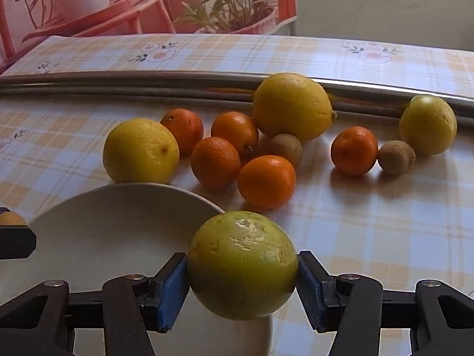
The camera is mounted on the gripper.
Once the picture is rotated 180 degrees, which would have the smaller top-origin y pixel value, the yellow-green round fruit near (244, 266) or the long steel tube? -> the yellow-green round fruit
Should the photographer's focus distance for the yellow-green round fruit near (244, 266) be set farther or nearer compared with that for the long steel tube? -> nearer
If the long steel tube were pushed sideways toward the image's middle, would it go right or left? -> left
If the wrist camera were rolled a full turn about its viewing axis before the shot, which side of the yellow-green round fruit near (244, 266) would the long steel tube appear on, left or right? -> right
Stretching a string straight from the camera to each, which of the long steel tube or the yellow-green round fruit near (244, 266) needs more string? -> the long steel tube
